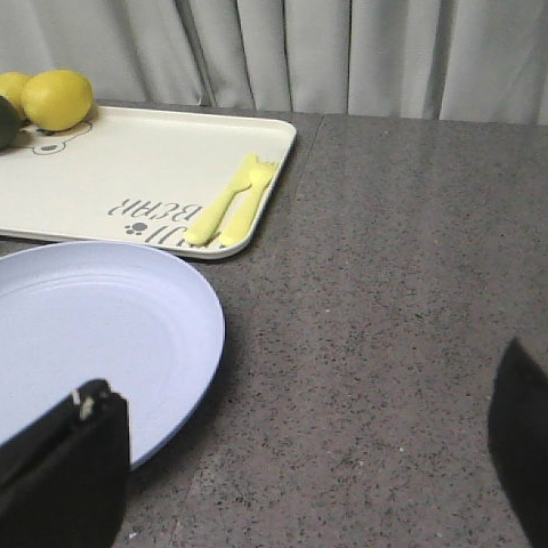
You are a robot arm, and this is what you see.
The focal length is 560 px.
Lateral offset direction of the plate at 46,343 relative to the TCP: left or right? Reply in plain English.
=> Relative to the end effector, the plate at 46,343 falls on the left.
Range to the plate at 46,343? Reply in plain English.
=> Measured from the camera, the plate at 46,343 is 39.7 cm away.
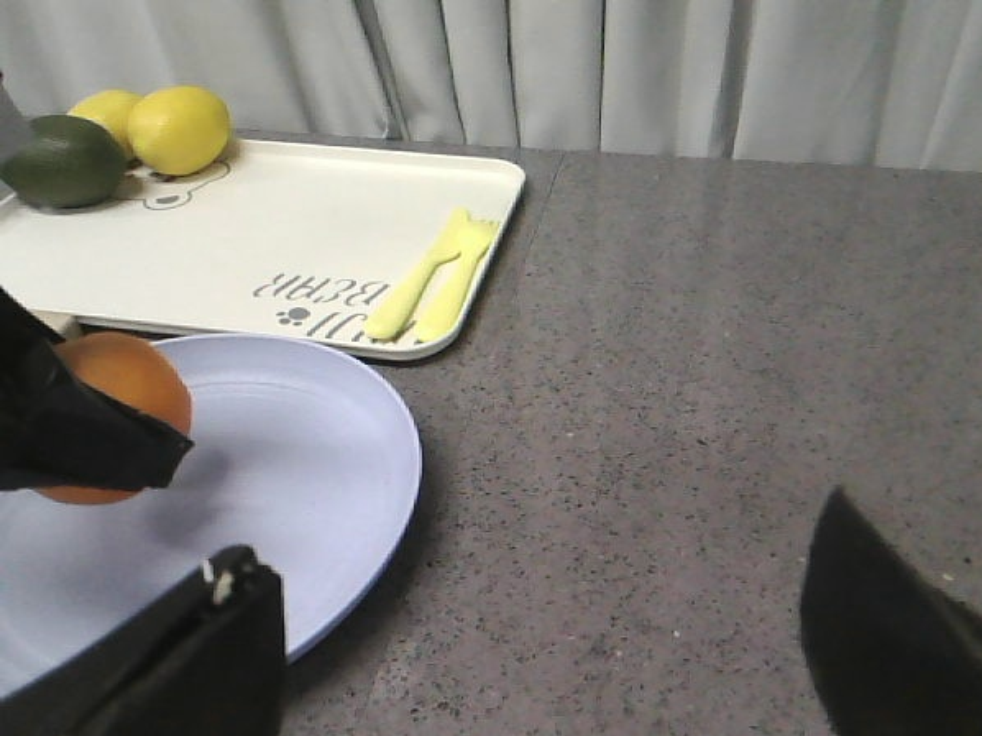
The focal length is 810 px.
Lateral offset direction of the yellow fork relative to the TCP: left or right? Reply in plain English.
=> Relative to the end effector, the yellow fork falls on the left.
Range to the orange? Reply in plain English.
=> Measured from the camera, the orange is 34.3 cm away.
